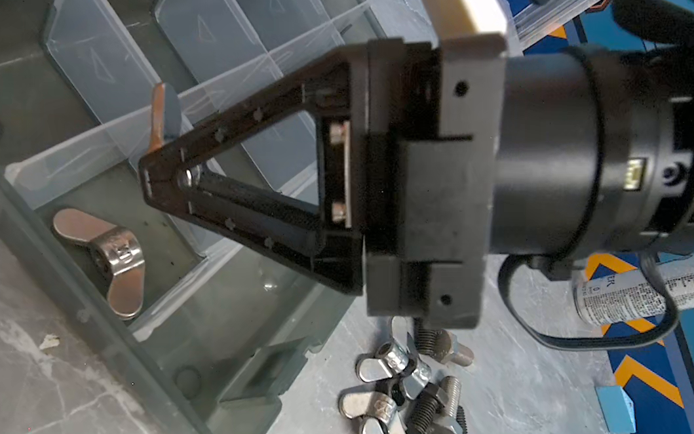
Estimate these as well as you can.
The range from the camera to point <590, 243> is 5 in.
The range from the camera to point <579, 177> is 5 in.
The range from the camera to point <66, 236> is 7 in.
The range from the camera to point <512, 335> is 18 in.
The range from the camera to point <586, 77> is 5 in.
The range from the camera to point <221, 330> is 9 in.
